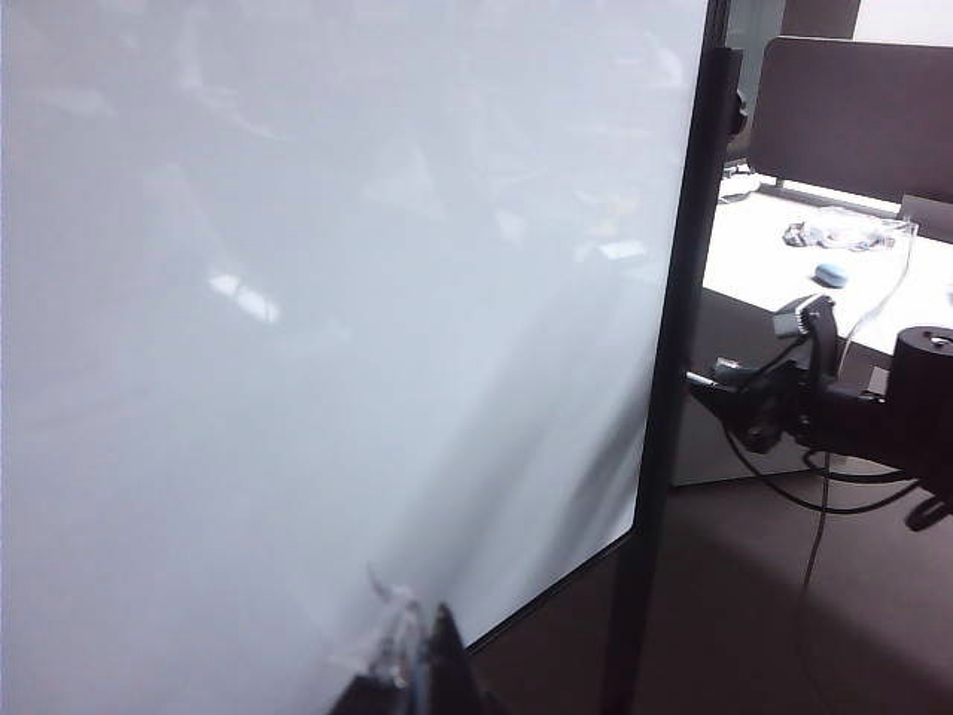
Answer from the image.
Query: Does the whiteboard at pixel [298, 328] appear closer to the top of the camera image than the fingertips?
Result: yes
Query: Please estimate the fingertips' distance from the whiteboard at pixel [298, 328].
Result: 292 millimetres
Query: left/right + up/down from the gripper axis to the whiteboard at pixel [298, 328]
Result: 97 millimetres to the left; 83 millimetres down
